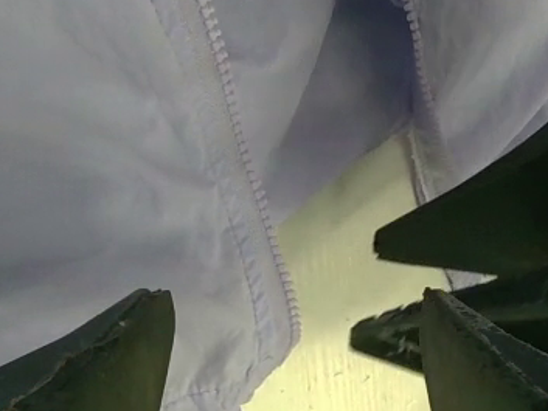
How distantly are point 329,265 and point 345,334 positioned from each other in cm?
3.6

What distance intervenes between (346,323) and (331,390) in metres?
0.031

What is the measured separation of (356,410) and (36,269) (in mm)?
180

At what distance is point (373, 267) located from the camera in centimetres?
27.5

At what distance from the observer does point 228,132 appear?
0.191 meters

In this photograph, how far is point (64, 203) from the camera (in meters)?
0.161

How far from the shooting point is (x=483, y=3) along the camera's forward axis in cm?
24.1

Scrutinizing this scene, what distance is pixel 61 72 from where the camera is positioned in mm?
155

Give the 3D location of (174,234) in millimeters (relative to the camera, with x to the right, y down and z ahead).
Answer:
(-30, 9, 184)

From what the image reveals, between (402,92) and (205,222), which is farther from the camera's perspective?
(402,92)

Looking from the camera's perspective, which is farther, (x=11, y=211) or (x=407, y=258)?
(x=407, y=258)

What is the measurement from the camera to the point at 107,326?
11.3 centimetres

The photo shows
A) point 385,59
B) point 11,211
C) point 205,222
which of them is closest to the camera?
point 11,211

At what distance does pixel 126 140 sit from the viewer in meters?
0.169

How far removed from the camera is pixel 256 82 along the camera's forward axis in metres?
0.194

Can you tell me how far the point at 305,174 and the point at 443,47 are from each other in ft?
0.251

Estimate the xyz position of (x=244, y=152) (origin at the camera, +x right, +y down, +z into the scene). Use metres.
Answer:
(-0.009, -0.017, 0.198)

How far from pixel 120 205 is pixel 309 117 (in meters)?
0.079

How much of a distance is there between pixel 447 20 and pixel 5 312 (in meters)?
0.183

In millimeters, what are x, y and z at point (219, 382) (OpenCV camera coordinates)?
(-19, 62, 212)

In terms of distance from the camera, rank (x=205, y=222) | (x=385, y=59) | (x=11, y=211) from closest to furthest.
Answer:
(x=11, y=211), (x=205, y=222), (x=385, y=59)

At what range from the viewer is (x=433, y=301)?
0.133 m

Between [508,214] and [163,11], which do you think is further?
[508,214]
